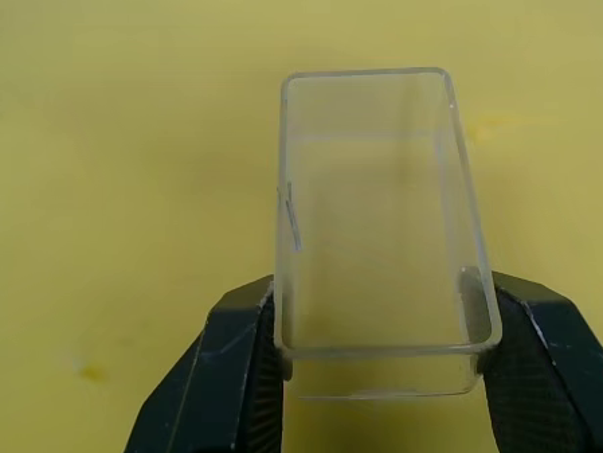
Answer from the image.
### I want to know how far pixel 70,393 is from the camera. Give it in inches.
4.1

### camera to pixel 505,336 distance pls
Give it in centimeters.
7.6

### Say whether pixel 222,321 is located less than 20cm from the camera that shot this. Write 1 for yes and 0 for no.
1

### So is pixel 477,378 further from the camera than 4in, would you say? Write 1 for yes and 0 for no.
0

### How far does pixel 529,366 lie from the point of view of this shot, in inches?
2.7

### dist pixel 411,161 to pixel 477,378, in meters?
0.059

